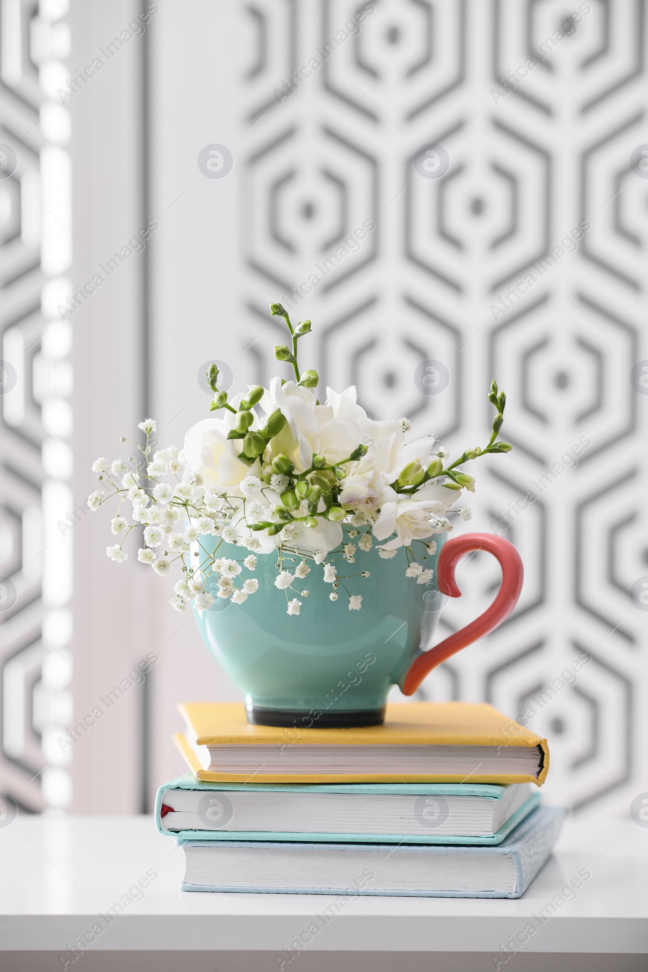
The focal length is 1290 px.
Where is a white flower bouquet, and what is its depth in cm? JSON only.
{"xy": [286, 488], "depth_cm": 59.4}
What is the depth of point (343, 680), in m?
0.63
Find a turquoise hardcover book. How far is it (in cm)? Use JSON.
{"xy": [376, 865], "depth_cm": 60.5}
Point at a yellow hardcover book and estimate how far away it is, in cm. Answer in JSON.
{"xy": [363, 749], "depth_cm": 61.3}
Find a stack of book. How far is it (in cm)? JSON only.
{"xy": [362, 804], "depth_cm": 60.8}
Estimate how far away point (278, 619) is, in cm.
61.9
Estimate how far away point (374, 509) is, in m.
0.60
